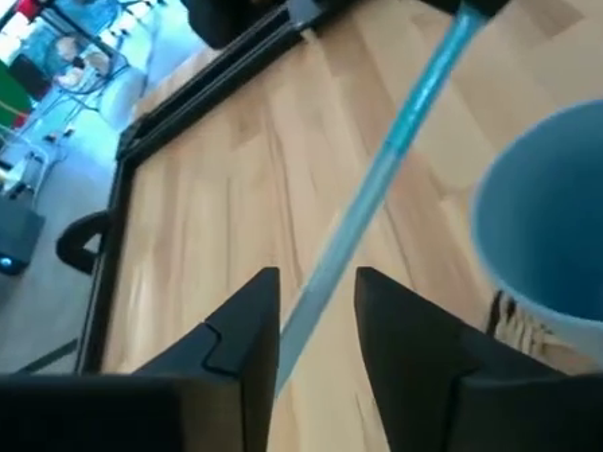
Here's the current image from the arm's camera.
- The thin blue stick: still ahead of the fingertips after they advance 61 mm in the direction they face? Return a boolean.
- False
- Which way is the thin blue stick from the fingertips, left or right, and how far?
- Right by 36 mm
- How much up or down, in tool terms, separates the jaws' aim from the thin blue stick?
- Up by 48 mm
